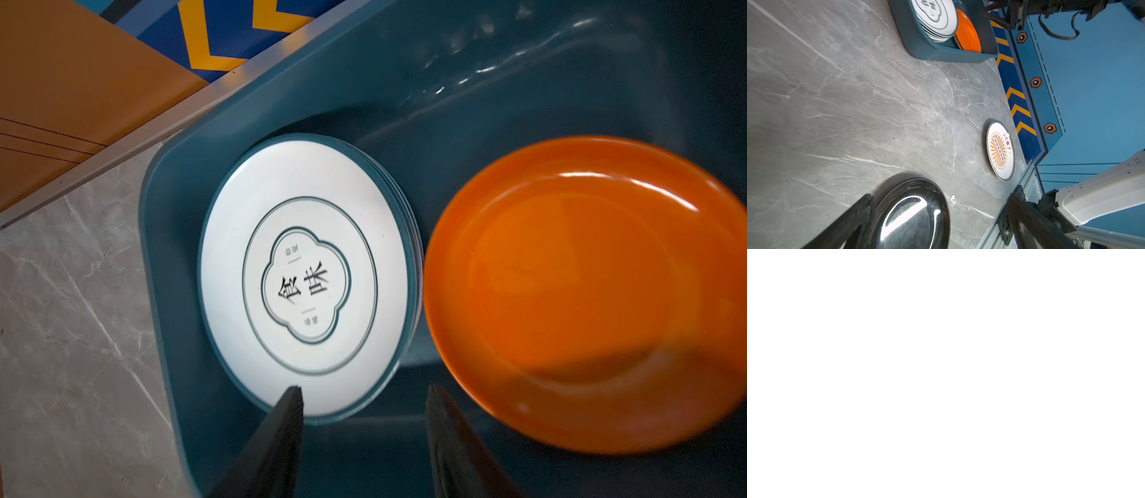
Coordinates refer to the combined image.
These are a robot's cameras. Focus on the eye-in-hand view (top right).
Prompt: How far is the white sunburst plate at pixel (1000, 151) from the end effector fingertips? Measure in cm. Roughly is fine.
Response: 43 centimetres

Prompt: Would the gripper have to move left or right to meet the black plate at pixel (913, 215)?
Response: left

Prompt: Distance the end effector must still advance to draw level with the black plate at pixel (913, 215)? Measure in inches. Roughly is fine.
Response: 3 inches

